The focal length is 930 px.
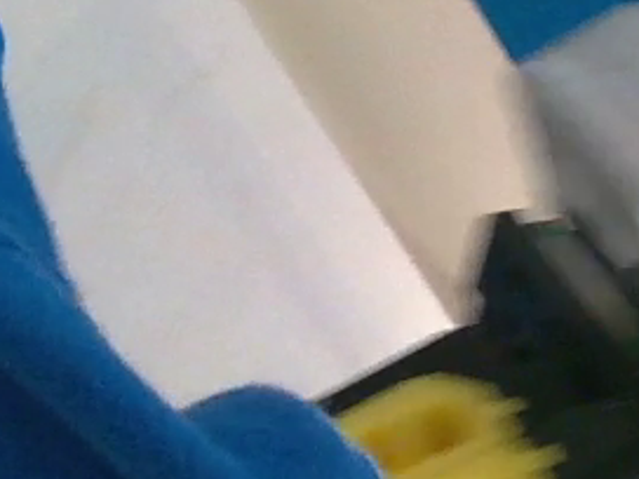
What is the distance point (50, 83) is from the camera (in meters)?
0.525

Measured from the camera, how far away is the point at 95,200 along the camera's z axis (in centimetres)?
51.2

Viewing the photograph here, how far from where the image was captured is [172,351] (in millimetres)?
503

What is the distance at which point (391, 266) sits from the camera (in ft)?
2.250

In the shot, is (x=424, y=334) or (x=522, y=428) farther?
(x=424, y=334)

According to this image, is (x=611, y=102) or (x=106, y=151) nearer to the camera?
(x=611, y=102)

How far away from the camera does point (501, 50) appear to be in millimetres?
684

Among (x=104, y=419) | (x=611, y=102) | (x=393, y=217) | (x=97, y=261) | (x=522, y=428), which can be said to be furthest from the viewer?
(x=393, y=217)

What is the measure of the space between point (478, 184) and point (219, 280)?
26.8 centimetres

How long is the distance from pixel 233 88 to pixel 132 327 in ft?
0.705

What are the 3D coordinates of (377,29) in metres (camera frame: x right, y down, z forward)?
(0.046, -0.165, 0.725)

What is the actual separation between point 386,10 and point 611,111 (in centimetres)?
61.4

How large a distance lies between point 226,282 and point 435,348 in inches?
15.32

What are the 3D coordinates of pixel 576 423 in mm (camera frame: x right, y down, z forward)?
(45, 32, 157)

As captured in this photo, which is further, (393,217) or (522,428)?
(393,217)

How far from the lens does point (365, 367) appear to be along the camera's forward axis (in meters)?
0.612

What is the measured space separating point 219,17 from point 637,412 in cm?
55.6

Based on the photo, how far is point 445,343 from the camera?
0.175m

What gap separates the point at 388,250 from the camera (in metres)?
0.692

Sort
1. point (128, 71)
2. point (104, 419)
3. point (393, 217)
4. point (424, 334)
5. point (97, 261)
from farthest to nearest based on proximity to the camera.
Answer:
1. point (393, 217)
2. point (424, 334)
3. point (128, 71)
4. point (97, 261)
5. point (104, 419)

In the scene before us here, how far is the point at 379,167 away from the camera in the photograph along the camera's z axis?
77.0 centimetres

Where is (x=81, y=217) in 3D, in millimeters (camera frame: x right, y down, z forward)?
(-125, -12, 499)

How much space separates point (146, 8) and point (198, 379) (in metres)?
0.253
